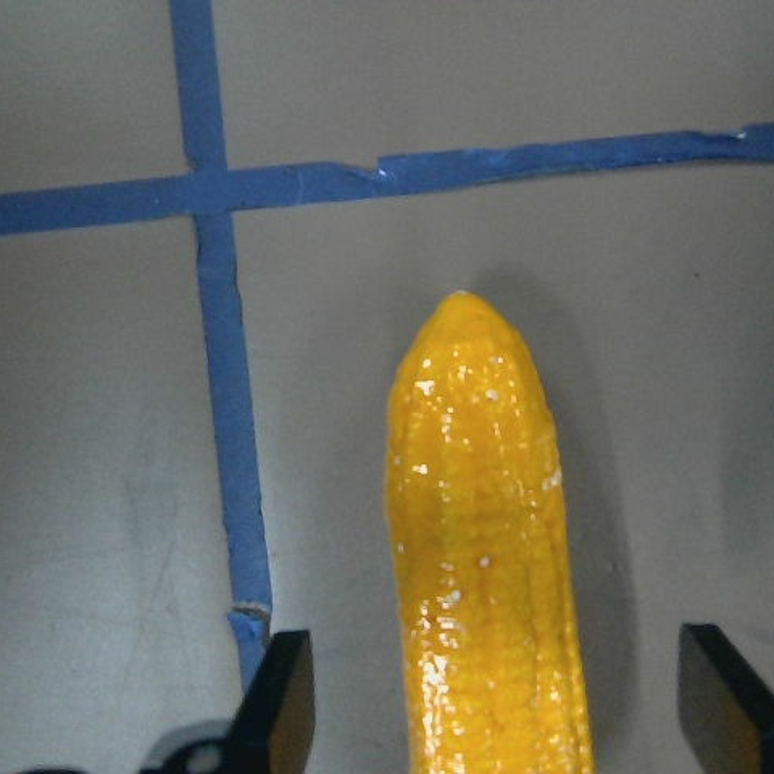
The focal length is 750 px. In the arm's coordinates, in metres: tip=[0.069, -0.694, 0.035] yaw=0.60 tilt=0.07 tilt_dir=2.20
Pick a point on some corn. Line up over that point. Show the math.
Corn: pixel (482, 532)
Spot straight below the gripper: (493, 662)
Gap right in the picture ~ -0.002 m
Gap up in the picture ~ 0.029 m
Picture right, in the arm's axes = (cos(yaw), sin(yaw)) = (cos(0.60), sin(0.60)) = (0.825, 0.565)
Picture up, in the arm's axes = (-sin(yaw), cos(yaw)) = (-0.565, 0.825)
Move = gap right * picture right + gap up * picture up = -0.002 * (0.825, 0.565) + 0.029 * (-0.565, 0.825) = (-0.018, 0.023) m
Goal = tip + move = (0.069, -0.694) + (-0.018, 0.023) = (0.051, -0.671) m
Length of the move = sqrt((-0.018)**2 + 0.023**2) = 0.029 m
Lined up before moving (within 0.02 m)? 0.029 >= 0.02, so no
